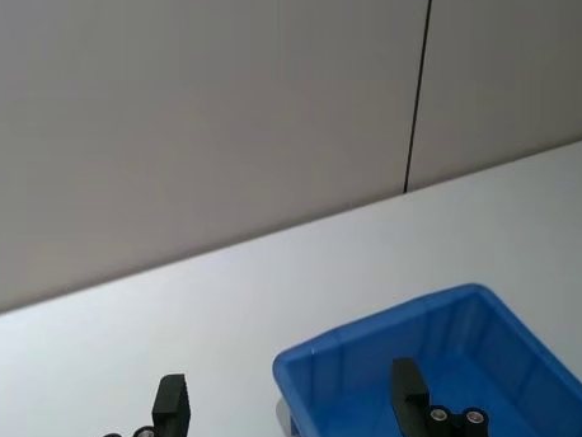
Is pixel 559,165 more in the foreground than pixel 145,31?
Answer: No.
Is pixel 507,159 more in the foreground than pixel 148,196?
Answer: No.
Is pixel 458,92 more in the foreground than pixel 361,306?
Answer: No.
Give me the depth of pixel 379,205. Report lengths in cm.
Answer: 57.6 cm.
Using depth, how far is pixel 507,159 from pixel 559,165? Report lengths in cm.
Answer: 6.0 cm.
